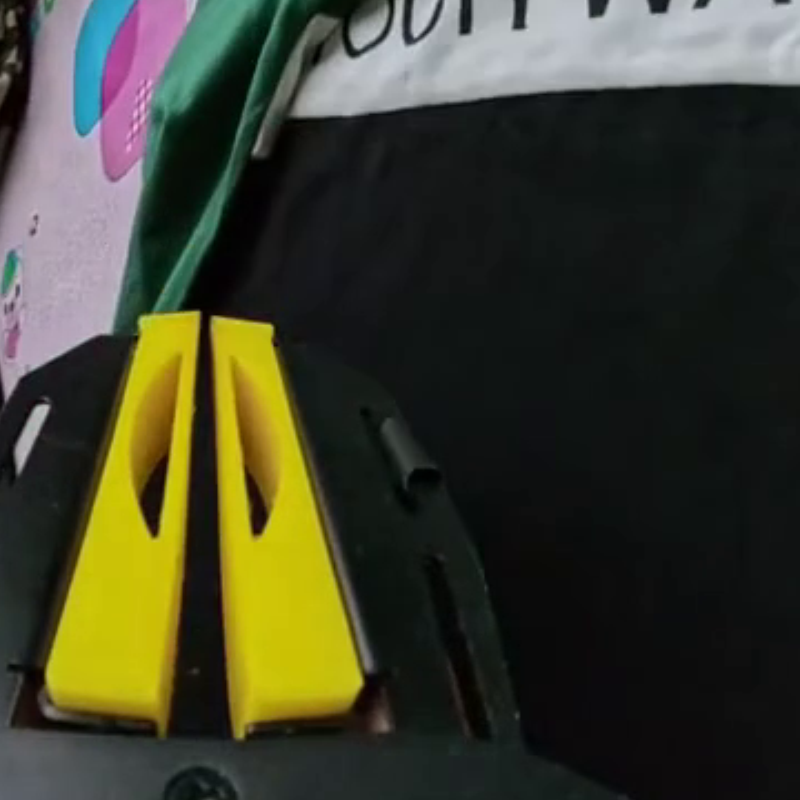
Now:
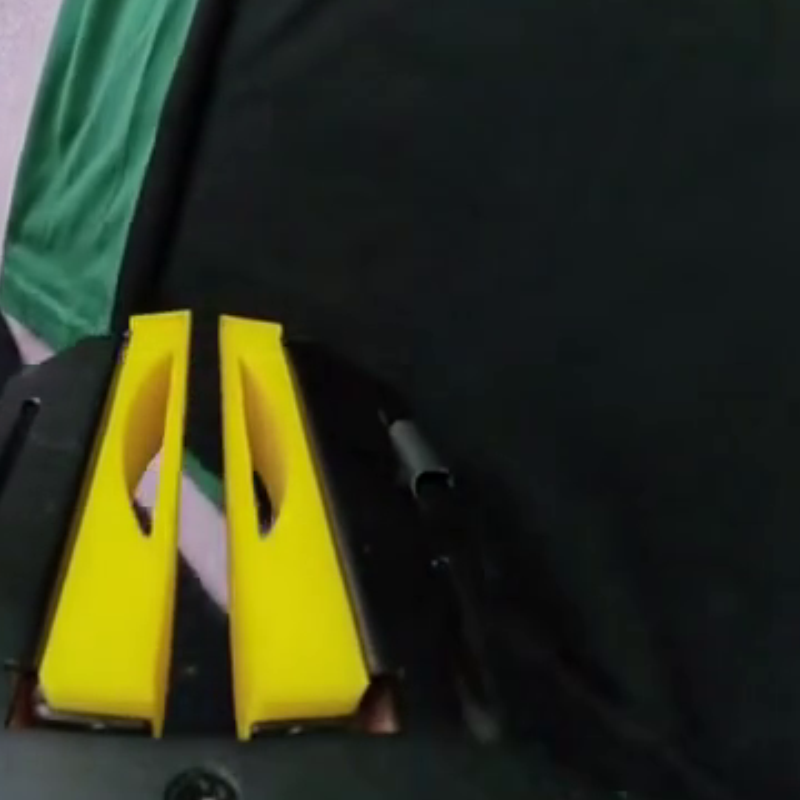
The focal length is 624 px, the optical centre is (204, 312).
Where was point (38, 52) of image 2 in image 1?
hidden
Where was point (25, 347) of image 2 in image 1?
hidden
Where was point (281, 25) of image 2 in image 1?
hidden
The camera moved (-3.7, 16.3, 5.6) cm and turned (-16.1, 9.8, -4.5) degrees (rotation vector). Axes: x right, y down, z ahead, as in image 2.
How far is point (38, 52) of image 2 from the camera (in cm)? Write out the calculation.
Match in image 1: hidden, so can't triangulate
Depth ≈ 30.7 cm
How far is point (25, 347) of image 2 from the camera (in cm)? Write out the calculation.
Match in image 1: hidden, so can't triangulate
Depth ≈ 30.9 cm
